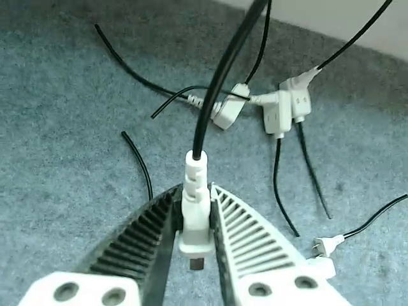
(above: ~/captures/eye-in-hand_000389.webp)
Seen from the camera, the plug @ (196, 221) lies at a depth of 121 mm.
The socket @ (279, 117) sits 344 mm from the camera.
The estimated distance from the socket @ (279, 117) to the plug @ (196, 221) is 252 mm.
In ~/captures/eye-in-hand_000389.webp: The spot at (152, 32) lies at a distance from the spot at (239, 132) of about 158 mm.
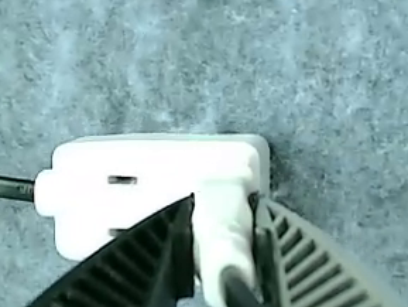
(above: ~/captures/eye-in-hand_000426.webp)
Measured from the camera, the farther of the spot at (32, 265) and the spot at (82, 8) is the spot at (32, 265).
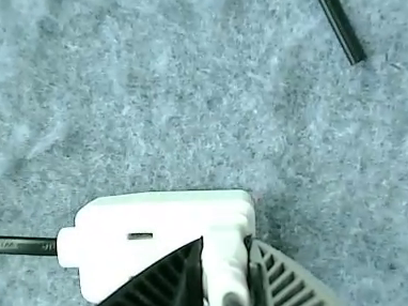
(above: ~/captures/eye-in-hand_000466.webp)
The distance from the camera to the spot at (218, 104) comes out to 121 mm.
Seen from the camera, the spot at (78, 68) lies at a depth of 126 mm.
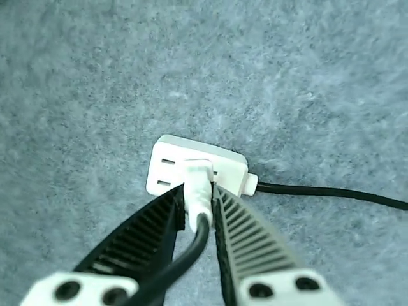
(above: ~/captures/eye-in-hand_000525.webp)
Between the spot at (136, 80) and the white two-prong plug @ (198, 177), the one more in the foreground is the white two-prong plug @ (198, 177).
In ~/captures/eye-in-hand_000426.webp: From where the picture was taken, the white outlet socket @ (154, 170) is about 145 mm away.
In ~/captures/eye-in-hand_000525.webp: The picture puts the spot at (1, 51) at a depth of 154 mm.
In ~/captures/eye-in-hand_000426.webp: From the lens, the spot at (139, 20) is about 147 mm away.
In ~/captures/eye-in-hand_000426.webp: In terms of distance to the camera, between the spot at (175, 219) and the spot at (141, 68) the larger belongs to the spot at (141, 68).
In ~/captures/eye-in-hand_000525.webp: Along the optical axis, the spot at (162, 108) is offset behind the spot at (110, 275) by 75 mm.
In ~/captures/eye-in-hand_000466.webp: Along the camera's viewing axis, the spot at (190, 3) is 115 mm out.
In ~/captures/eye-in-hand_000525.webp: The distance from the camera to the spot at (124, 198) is 176 mm.
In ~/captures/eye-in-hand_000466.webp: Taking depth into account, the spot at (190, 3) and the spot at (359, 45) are 41 mm apart.
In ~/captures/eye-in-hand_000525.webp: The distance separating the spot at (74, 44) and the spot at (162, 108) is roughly 55 mm.
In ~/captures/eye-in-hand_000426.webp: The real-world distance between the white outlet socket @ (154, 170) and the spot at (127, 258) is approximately 38 mm.
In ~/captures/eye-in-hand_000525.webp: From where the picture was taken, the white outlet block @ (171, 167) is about 147 mm away.
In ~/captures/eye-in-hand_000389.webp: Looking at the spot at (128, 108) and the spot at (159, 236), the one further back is the spot at (128, 108).
